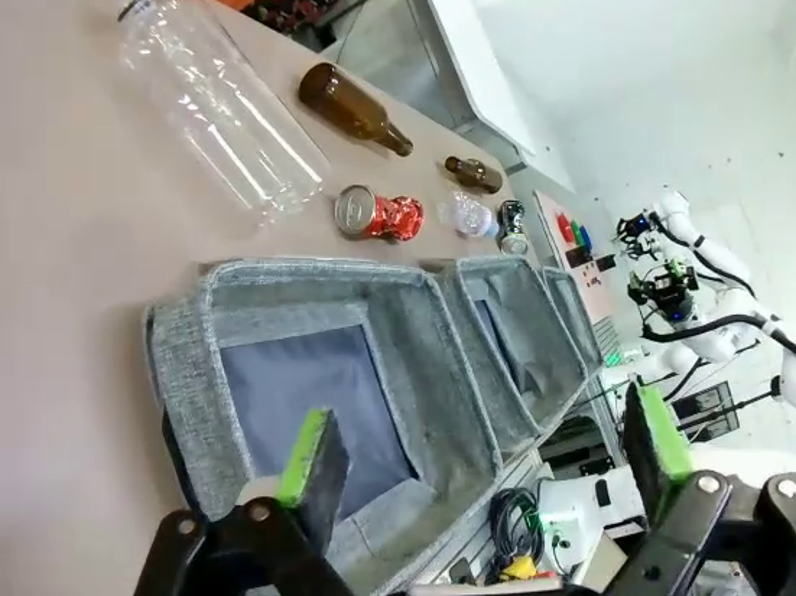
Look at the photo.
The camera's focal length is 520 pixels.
Input: If the photo is revealed on screen with a downward wipe, which of the dark can near [512, 212] or the brown bottle near [325, 90] shows up first?
Output: The brown bottle
Input: Sliding the dark can near [512, 212] toward the crushed red can near [364, 214]? Push it left or right, as the camera sees it?
Output: Left
Input: If the dark can near [512, 212] and the crushed red can near [364, 214] exchange spots in this image, where does the crushed red can near [364, 214] sit relative to the dark can near [512, 212], right or left?
Output: Right
Input: Sweeping a ruler's edge top-to-bottom across the picture, which object does it meet first, the crushed red can near [364, 214] or the brown bottle near [325, 90]?
Output: The brown bottle
